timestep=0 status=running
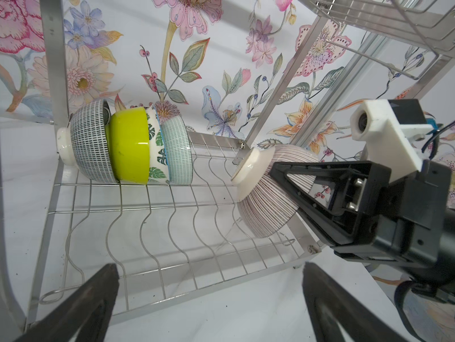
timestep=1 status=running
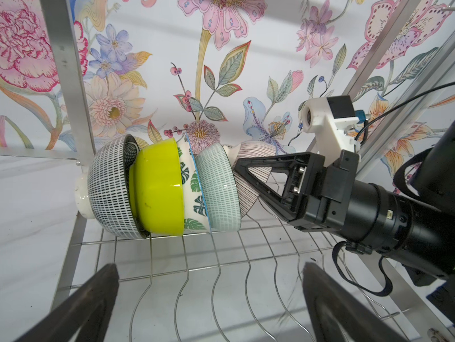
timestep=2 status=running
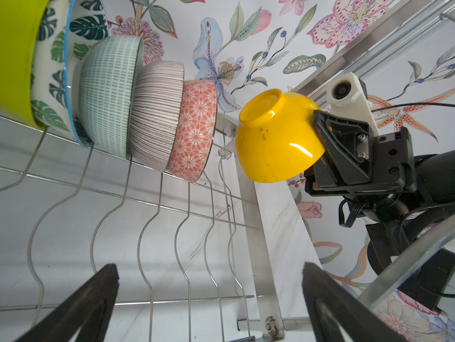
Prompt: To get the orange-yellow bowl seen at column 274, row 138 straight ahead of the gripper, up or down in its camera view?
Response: Up.

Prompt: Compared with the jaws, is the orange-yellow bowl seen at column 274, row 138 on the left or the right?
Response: Right.

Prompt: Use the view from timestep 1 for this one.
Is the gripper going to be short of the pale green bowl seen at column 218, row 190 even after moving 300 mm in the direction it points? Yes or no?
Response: No.

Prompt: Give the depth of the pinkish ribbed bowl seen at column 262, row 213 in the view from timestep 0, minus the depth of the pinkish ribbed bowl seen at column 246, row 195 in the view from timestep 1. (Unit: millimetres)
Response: -33 mm.

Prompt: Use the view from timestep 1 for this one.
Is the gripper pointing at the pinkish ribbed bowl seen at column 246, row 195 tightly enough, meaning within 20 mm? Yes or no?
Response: No.

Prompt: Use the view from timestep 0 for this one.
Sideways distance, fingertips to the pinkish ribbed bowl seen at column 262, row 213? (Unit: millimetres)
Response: 53 mm to the right.

